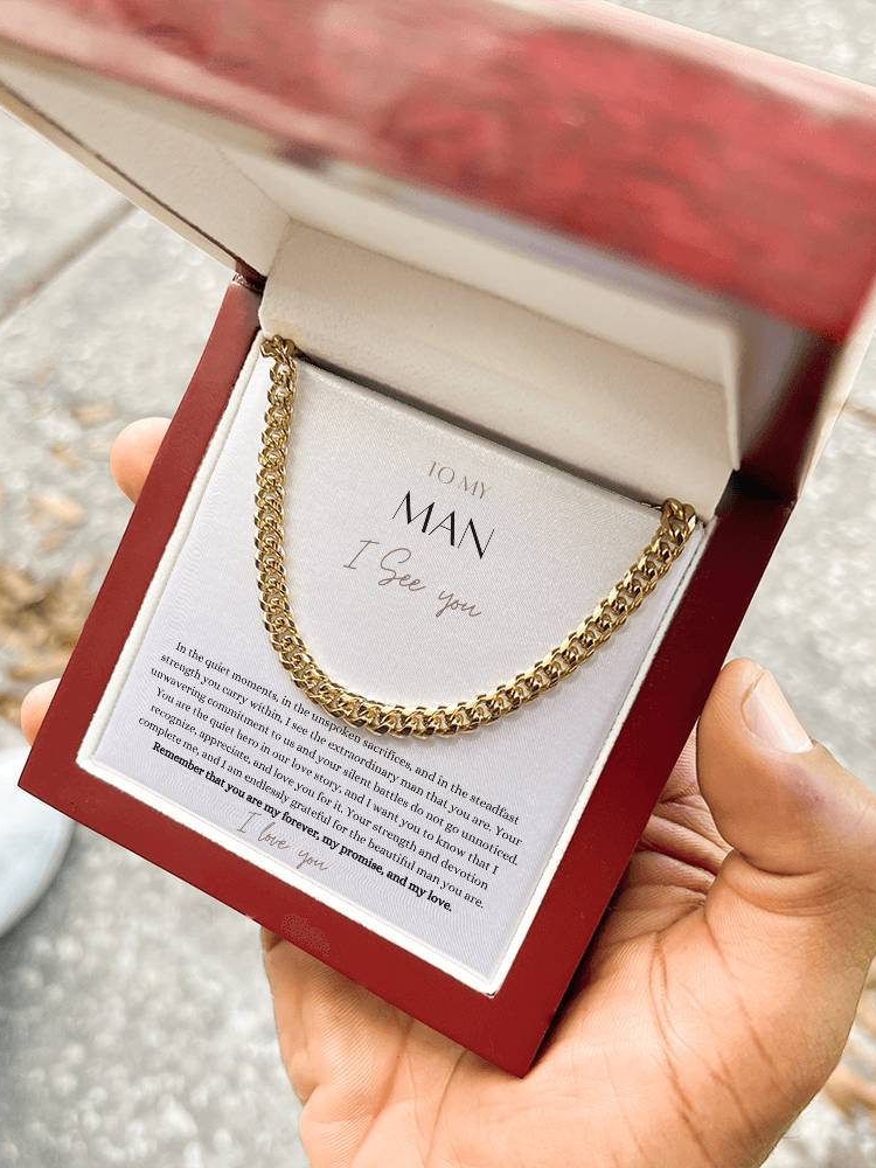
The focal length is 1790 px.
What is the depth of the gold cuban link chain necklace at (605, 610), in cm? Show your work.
Edge pixels: (262, 342), (701, 522)
Real span ≈ 8.1 cm
Apparent span = sqrt((701 - 262)^2 + (522 - 342)^2) = 474 px
Distance from the camera = focal length * real span / apparent span = 1790 * 8.1 / 474 = 30.6 cm
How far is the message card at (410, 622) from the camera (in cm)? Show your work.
Edge pixels: (479, 437), (278, 879)
Real span ≈ 8.4 cm
Apparent span = sqrt((479 - 278)^2 + (879 - 437)^2) = 486 px
Distance from the camera = focal length * real span / apparent span = 1790 * 8.4 / 486 = 30.9 cm
